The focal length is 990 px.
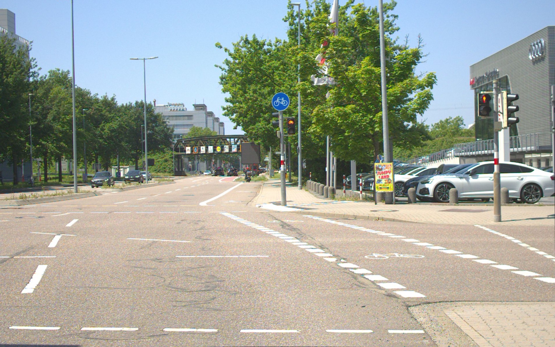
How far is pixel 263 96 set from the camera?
6397cm

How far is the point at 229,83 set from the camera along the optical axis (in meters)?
79.1

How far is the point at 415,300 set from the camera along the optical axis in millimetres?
10426

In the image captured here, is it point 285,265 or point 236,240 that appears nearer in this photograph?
point 285,265

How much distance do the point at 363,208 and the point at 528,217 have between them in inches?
199

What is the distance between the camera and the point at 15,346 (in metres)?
7.88

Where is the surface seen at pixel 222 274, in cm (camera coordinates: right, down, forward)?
(-68, 133, 1272)

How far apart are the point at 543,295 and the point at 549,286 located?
0.73 meters

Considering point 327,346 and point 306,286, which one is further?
point 306,286

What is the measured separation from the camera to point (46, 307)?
1000 centimetres

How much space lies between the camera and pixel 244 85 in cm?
7868

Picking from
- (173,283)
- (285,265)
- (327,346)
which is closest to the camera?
(327,346)

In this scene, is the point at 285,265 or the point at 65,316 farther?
the point at 285,265

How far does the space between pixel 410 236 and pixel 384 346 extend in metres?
10.8

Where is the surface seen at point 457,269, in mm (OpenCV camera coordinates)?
(2453, 1327, 13333)

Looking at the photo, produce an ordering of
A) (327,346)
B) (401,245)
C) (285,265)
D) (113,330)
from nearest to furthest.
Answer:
1. (327,346)
2. (113,330)
3. (285,265)
4. (401,245)

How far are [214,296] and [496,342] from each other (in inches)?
144

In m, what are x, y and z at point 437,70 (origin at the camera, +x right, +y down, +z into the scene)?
(5.63, -3.43, 34.54)

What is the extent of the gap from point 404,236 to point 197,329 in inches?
414

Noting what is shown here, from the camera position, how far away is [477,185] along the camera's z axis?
3235cm

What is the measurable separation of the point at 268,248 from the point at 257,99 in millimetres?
50797

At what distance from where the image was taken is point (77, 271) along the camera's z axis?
1314cm

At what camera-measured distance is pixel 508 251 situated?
15.7m
